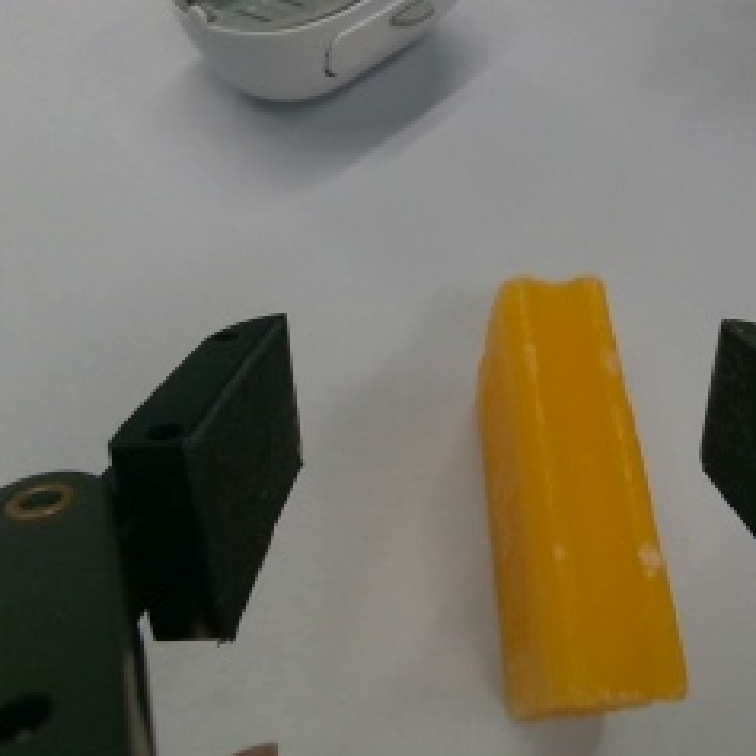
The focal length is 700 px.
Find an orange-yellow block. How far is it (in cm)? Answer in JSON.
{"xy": [594, 661], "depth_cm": 15.1}
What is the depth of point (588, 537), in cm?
16.3
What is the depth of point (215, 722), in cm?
18.7
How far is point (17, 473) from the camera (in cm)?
21.5
